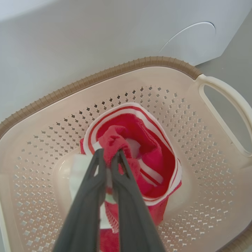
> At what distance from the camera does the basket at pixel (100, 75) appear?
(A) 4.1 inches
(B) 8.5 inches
B
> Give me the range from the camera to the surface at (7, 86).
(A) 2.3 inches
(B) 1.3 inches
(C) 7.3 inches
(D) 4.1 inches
C
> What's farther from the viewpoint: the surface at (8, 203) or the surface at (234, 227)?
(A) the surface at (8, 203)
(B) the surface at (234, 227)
A
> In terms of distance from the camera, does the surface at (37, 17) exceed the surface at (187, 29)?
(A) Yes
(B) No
B
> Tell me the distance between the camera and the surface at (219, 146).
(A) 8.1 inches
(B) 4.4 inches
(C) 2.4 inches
A
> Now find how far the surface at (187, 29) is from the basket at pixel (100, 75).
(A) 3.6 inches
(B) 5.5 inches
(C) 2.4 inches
B
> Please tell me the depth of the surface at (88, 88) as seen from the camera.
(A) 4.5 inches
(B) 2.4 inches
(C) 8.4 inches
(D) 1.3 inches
C
